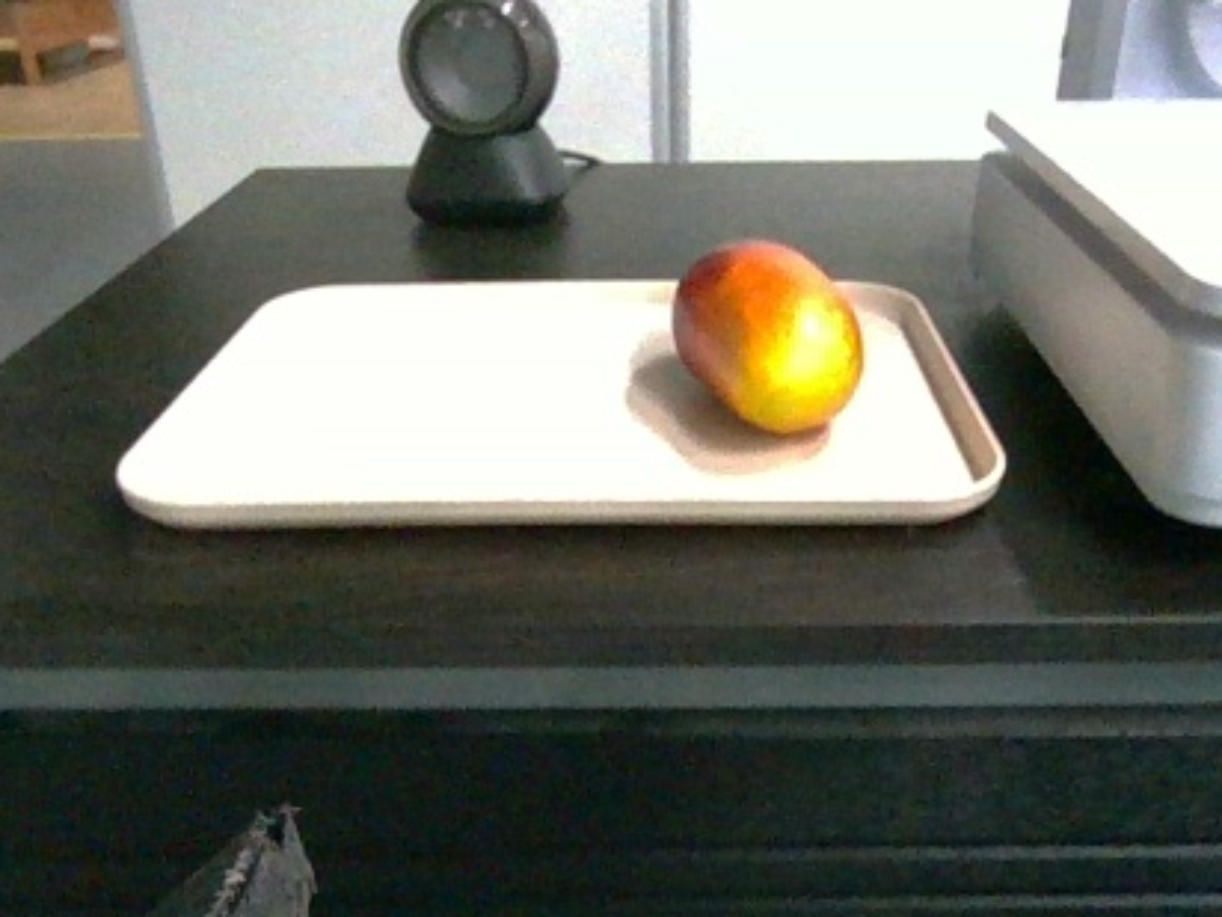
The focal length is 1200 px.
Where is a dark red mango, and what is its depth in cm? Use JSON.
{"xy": [769, 336], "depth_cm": 41.8}
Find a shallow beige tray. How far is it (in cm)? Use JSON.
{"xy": [381, 405], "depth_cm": 47.7}
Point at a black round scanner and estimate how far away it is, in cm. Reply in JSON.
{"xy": [481, 96], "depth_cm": 69.6}
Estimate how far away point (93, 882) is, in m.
0.392
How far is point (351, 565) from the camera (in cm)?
37.6
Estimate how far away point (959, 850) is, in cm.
37.3
